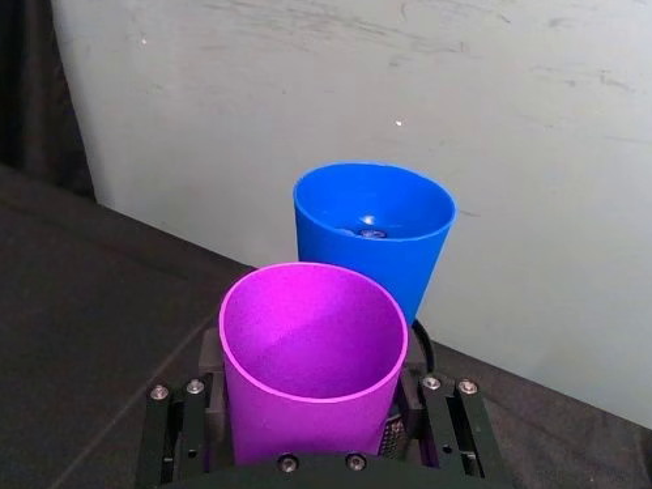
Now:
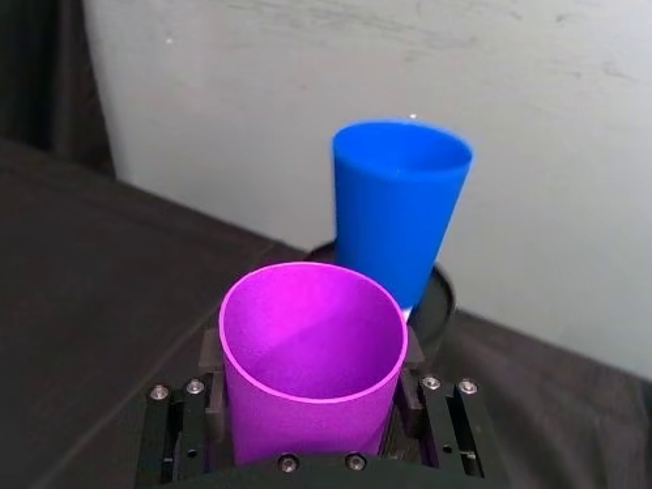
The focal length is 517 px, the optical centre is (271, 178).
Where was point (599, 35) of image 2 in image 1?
[594, 42]
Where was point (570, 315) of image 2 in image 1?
[562, 330]
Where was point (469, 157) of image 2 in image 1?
[449, 218]
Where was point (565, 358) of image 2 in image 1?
[557, 405]
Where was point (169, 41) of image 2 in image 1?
[143, 41]
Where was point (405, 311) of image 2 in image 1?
hidden
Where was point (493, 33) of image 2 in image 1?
[482, 37]
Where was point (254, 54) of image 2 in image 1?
[231, 56]
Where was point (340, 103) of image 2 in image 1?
[322, 109]
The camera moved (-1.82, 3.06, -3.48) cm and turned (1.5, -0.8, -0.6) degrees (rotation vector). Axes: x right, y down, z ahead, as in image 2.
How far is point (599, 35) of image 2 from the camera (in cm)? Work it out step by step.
In image 1: (594, 42)
Lens distortion: small
With the camera's turn undone = (594, 42) rotated by (-1.5, 0.8, 0.6) degrees = (603, 59)
Disparity in y = 59 - 35 = 24 px
Pixels from centre = 59 - 178 = -119 px
Depth = (focal length * move down - pixels from centre * move ahead) / disparity = (517 * 3.06 - (-119) * (-3.48)) / 24 = (1582.02 - 414.12) / 24 = 1167.9 / 24 = 48.7 cm
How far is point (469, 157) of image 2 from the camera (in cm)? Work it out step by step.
In image 1: (449, 218)
Lens distortion: small
With the camera's turn undone = (449, 218) rotated by (-1.5, 0.8, 0.6) degrees = (457, 234)
Disparity in y = 234 - 157 = 77 px
Pixels from centre = 234 - 178 = 56 px
Depth = (focal length * move down - pixels from centre * move ahead) / disparity = (517 * 3.06 - 56 * (-3.48)) / 77 = (1582.02 - (-194.88)) / 77 = 1776.9 / 77 = 23.1 cm
